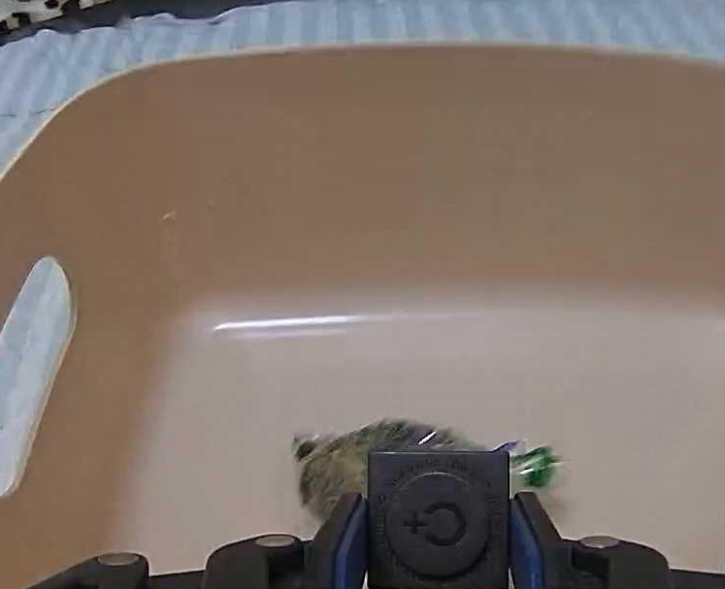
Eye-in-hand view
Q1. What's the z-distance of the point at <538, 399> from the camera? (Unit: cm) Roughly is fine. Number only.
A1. 25

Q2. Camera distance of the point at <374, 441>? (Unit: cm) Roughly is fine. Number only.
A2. 22

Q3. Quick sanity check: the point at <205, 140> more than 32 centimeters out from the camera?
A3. no

